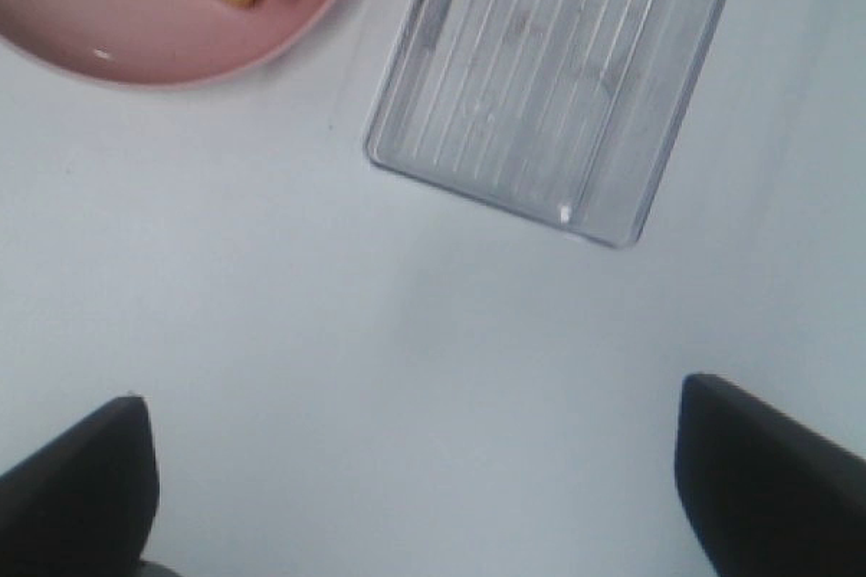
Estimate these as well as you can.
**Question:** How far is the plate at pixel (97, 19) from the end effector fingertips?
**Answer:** About 0.302 metres.

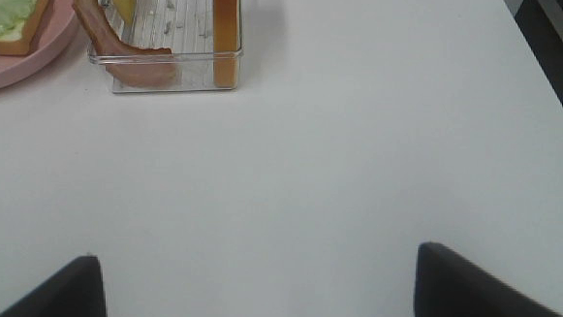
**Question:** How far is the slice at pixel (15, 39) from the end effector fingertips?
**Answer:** About 0.432 metres.

